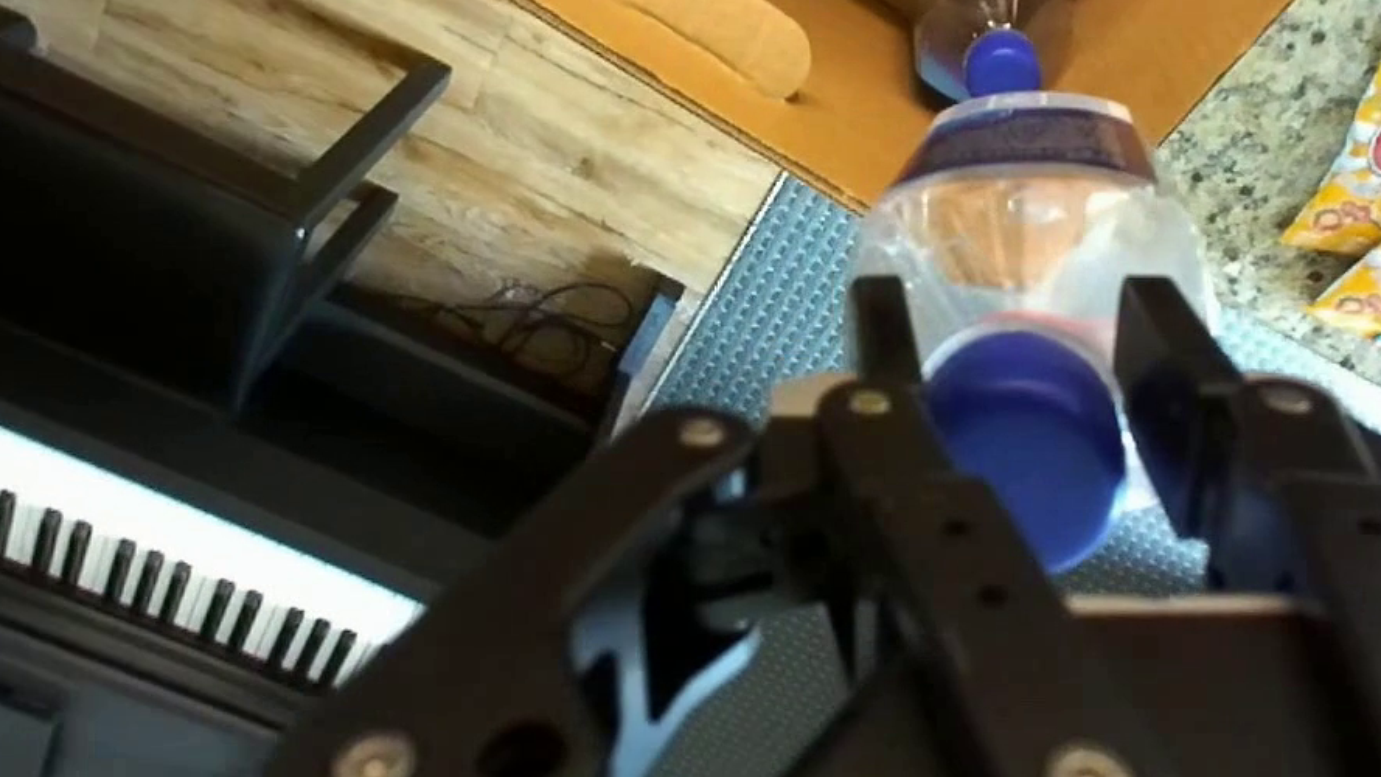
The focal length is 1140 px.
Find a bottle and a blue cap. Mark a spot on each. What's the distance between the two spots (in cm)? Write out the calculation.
Bottle: at (991, 33), depth ≈ 47.3 cm
Blue cap: at (1019, 401), depth ≈ 15.4 cm
Difference in the image plane ≈ 12.0 cm
Depth difference = 47.3 - 15.4 = 31.9 cm
Straight-line distance = √(difference in the image plane² + depth difference²) = √(12.0² + 31.9²) = 34.1 cm
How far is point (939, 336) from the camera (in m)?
0.18
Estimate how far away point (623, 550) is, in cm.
10.1
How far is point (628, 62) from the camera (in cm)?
38.9
